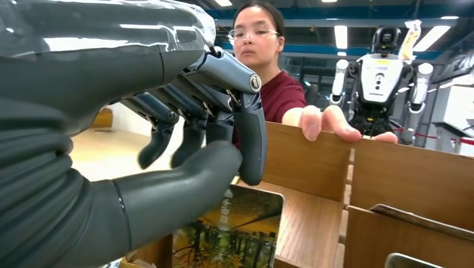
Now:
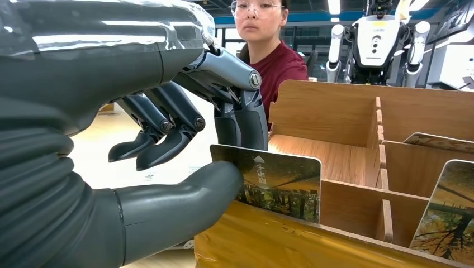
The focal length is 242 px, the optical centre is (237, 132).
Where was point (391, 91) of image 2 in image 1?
[369, 144]
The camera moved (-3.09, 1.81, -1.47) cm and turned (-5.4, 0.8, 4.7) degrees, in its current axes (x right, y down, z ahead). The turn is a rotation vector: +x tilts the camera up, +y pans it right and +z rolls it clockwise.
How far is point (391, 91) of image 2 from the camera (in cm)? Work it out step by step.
Match in image 1: (369, 144)
Lens distortion: small
Without the rotation = (369, 144) rotated by (5.4, -0.8, -4.7) degrees = (364, 111)
Disparity in x = 364 - 391 = -27 px
Pixels from centre = 364 - 237 = 127 px
Depth = (focal length * move right - pixels from centre * move ahead) / disparity = (242 * (-3.09) - 127 * (-1.47)) / (-27) = (-747.78 - (-186.69)) / (-27) = -561.09 / (-27) = 20.8 cm
